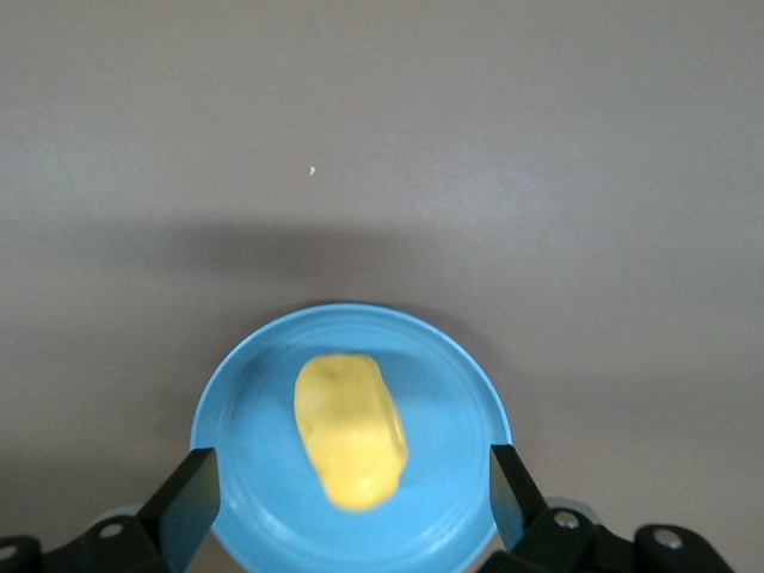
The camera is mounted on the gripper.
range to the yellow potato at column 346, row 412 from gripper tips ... 3.4 inches
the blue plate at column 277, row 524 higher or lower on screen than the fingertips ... lower
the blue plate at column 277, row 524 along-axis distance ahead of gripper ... 5.0 inches
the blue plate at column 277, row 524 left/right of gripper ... left
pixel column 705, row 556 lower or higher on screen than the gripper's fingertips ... lower
